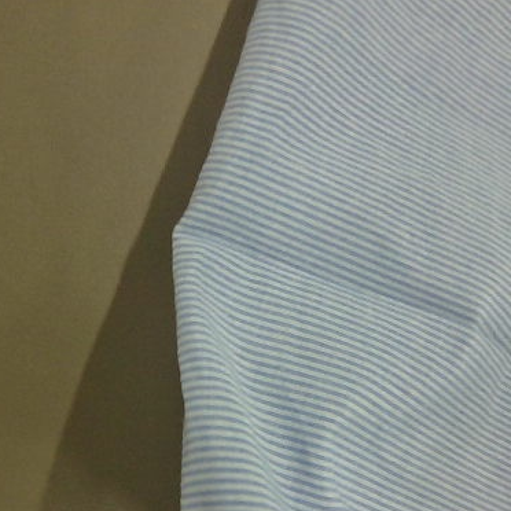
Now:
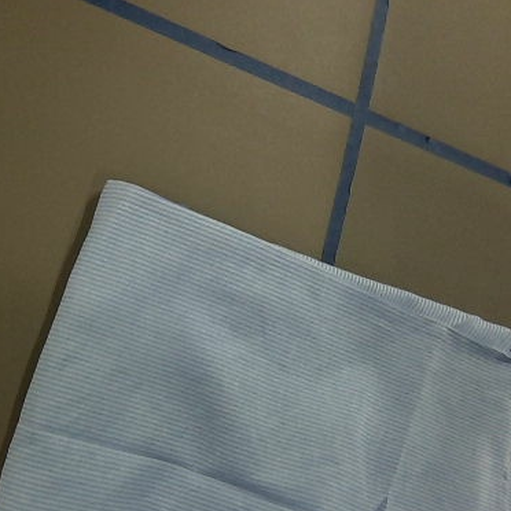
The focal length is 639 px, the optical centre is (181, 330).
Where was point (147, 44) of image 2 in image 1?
out of view
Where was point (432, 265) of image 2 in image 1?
out of view
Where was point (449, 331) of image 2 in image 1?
out of view
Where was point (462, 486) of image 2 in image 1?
out of view
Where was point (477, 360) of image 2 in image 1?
out of view
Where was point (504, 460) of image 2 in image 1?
out of view
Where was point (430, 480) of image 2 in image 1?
out of view
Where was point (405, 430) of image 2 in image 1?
out of view
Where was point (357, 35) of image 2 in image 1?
out of view
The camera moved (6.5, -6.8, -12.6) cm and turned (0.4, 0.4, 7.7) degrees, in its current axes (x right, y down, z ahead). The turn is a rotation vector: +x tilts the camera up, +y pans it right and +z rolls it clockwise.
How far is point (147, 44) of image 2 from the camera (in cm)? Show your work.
Same point in image 1: out of view, so can't triangulate
Estimated depth: about 35.4 cm
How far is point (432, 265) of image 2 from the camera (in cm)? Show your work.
Same point in image 1: out of view, so can't triangulate
Estimated depth: about 40.4 cm
